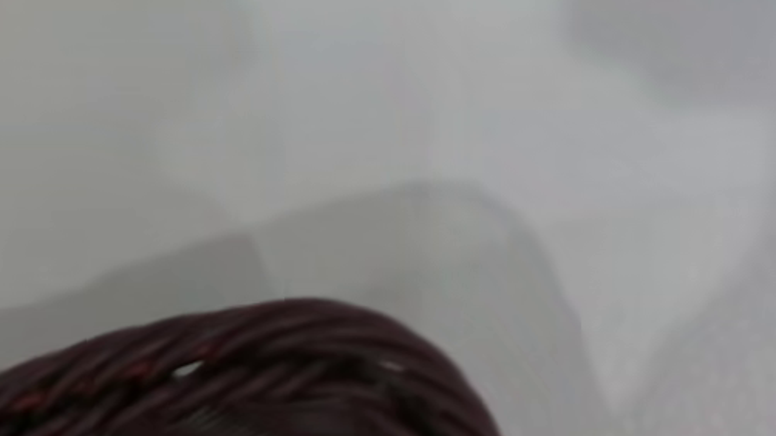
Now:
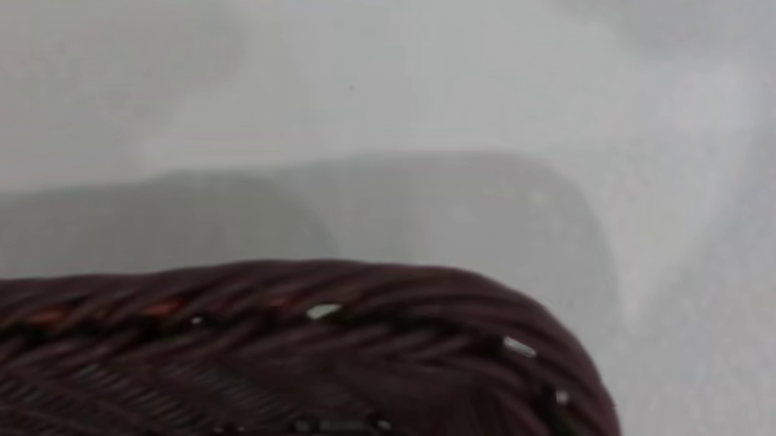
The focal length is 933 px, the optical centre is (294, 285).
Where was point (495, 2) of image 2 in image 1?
[562, 125]
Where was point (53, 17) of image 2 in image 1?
[122, 104]
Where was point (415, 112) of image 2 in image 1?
[474, 227]
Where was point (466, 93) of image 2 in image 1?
[527, 213]
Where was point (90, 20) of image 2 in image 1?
[158, 110]
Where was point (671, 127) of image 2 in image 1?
[731, 264]
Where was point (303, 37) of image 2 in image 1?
[368, 144]
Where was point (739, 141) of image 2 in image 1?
out of view
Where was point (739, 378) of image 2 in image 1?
out of view
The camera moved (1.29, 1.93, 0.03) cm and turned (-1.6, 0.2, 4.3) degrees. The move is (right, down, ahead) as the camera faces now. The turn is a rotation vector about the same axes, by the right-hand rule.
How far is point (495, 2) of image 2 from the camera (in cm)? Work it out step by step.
In image 1: (562, 125)
Lens distortion: small
Without the rotation = (562, 125) rotated by (1.6, -0.2, -4.3) degrees = (546, 79)
Shift in y = 79 − 2 = 77 px
Pixels from centre = 79 − 285 = -206 px
Depth = (focal length × move down − pixels from centre × move ahead) / shift = (933 × 1.93 − (-206) × 0.03) / 77 = (1800.69 − (-6.18)) / 77 = 1806.87 / 77 = 23.5 cm
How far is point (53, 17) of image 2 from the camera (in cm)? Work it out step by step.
In image 1: (122, 104)
Lens distortion: small
Without the rotation = (122, 104) rotated by (1.6, -0.2, -4.3) degrees = (103, 90)
Shift in y = 90 − 17 = 73 px
Pixels from centre = 90 − 285 = -195 px
Depth = (focal length × move down − pixels from centre × move ahead) / shift = (933 × 1.93 − (-195) × 0.03) / 73 = (1800.69 − (-5.85)) / 73 = 1806.54 / 73 = 24.7 cm
